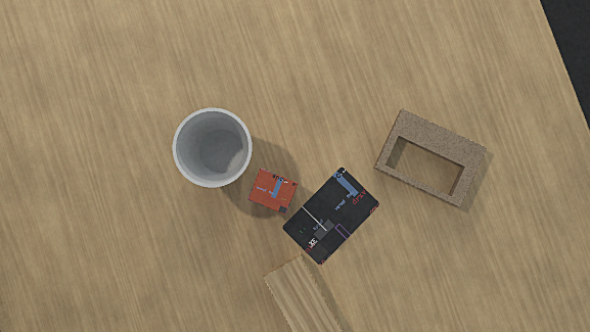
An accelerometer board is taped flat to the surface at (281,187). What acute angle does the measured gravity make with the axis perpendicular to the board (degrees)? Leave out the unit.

0

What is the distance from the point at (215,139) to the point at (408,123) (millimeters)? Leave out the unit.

192

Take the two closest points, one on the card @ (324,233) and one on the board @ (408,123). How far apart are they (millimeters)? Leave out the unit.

21

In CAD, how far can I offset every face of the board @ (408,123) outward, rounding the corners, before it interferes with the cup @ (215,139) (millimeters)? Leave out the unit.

124

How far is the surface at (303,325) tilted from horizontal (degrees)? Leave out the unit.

0

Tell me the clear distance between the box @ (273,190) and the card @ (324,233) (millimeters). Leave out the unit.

8

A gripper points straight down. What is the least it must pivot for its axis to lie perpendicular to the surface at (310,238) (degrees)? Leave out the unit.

0

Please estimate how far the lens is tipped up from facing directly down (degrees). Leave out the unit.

1

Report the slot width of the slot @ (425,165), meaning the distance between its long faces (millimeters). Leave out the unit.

32

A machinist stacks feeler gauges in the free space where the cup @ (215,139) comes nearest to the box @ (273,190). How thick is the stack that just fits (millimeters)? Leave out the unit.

12

